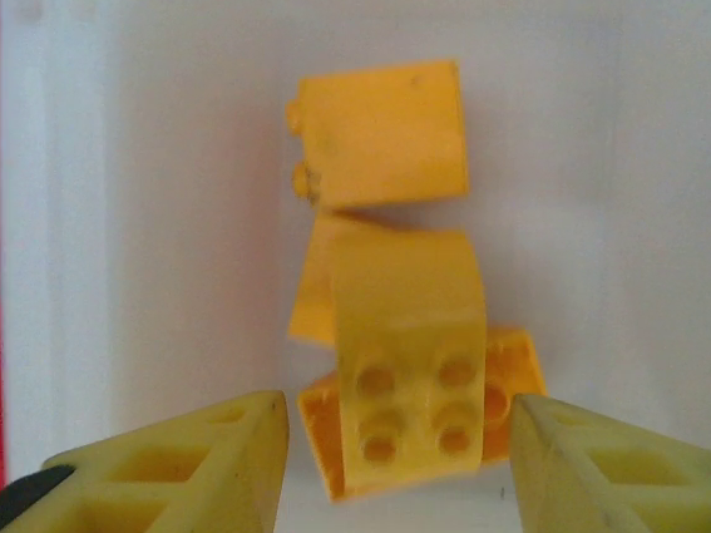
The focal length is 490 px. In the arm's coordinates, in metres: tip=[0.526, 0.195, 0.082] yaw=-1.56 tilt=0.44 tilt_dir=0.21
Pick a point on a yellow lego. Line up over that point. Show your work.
Yellow lego: at (408, 366)
Going straight down, the gripper lands at: (403, 400)
Offset right in the image ≈ 0.001 m
Offset up in the image ≈ 0.007 m
Image right, in the arm's axes = (cos(yaw), sin(yaw)) = (cos(-1.56), sin(-1.56)) = (0.011, -1.000)
Image up, in the arm's axes = (-sin(yaw), cos(yaw)) = (1.000, 0.011)
Move = offset right × image right + offset up × image up = 0.001 × (0.011, -1.000) + 0.007 × (1.000, 0.011) = (0.007, -0.001) m
New position = tip + move = (0.526, 0.195) + (0.007, -0.001) = (0.533, 0.194) m
Length of the move = √(0.007² + (-0.001)²) = 0.007 m
Lined up before the move (within 0.02 m)? 0.007 < 0.02, so yes
